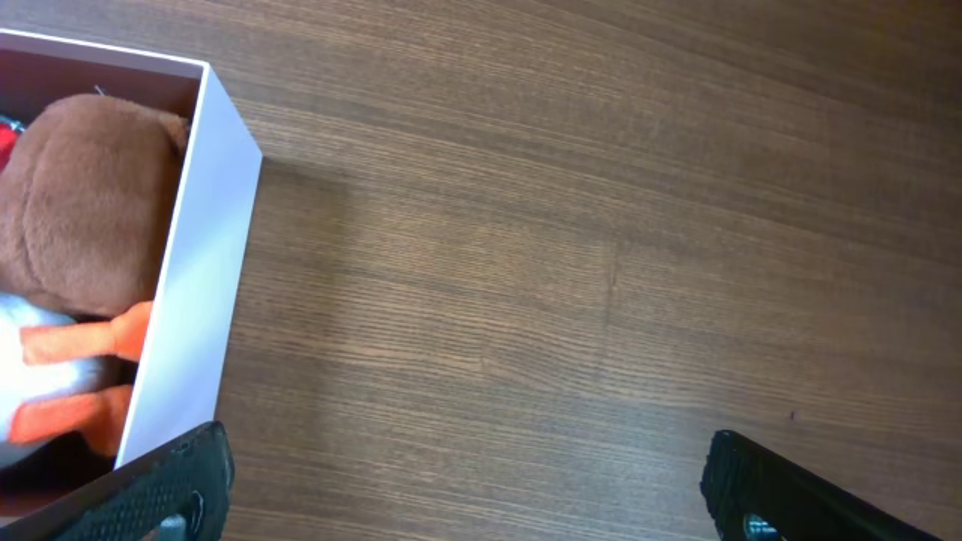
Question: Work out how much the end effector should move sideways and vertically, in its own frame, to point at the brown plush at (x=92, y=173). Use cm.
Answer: 16.1 to the left, 2.4 up

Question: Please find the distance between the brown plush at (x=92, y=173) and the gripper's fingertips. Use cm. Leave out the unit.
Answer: 20.6

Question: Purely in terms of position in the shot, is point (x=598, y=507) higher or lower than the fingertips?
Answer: lower

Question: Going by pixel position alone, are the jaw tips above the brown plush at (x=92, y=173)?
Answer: no

